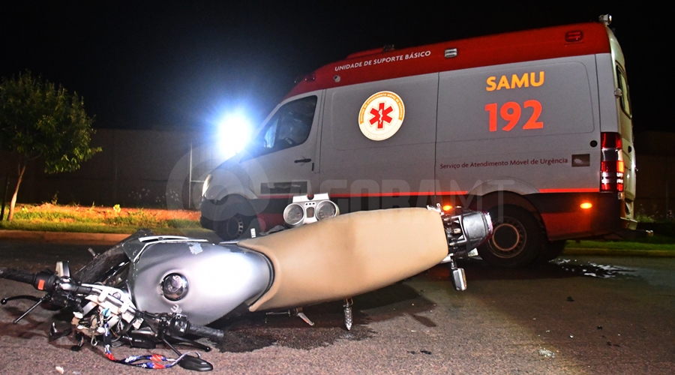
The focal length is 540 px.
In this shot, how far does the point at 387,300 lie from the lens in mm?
5062

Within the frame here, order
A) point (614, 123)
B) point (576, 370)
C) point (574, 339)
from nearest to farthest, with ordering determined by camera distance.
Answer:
1. point (576, 370)
2. point (574, 339)
3. point (614, 123)

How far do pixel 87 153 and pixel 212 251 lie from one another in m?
10.8

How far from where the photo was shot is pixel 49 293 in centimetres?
302

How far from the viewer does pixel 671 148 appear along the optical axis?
19.2 meters

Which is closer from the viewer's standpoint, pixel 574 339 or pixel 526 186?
pixel 574 339

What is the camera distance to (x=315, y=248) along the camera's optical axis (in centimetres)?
333

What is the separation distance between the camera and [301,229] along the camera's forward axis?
3.46 metres

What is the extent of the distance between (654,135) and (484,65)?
15769 millimetres

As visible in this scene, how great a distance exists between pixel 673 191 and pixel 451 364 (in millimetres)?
16818

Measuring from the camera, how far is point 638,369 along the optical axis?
3.23 metres

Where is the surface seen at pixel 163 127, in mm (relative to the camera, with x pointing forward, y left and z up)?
(18984, 6142, 2100)

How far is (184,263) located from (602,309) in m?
3.75

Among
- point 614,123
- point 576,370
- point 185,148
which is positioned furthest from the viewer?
point 185,148

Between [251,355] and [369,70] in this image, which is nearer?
[251,355]

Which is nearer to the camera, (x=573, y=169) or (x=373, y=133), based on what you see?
(x=573, y=169)

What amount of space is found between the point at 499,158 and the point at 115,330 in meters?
4.63

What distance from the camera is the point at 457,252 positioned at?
12.8 ft

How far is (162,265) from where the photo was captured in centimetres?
318

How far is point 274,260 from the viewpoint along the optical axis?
10.9ft

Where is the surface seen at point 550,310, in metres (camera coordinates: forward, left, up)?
(4.78, -1.89, -1.09)

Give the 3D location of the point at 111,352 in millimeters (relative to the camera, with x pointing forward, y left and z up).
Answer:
(3244, 1361, -991)

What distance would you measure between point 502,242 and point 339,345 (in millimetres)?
3785
